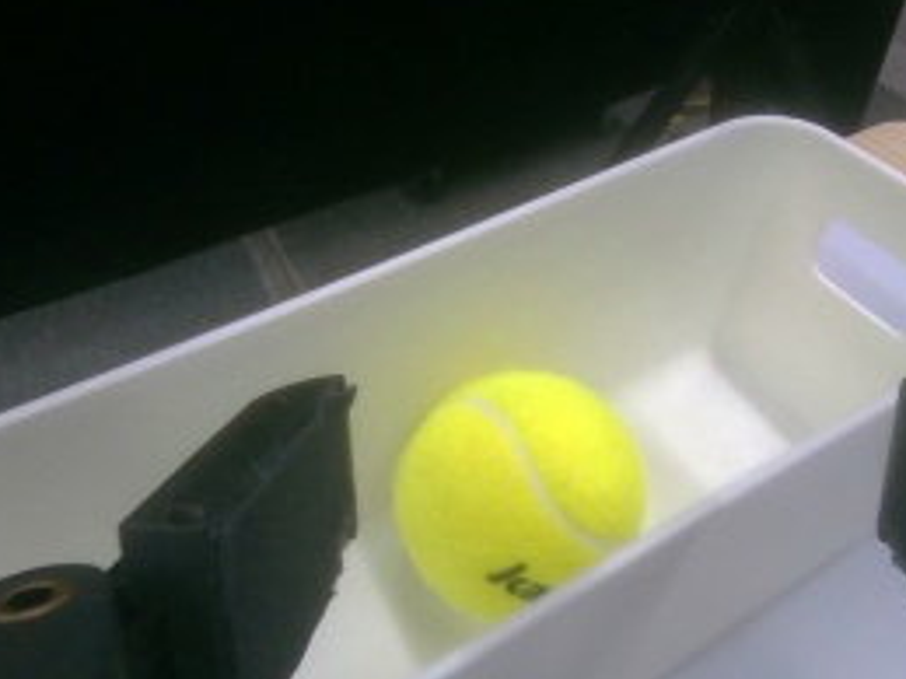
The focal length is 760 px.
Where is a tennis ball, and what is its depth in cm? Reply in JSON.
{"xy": [519, 484], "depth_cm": 18.1}
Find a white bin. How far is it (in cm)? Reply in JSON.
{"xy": [652, 285], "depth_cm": 23.8}
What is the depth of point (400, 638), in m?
0.22
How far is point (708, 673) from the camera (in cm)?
20.9
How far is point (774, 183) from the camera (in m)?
0.23
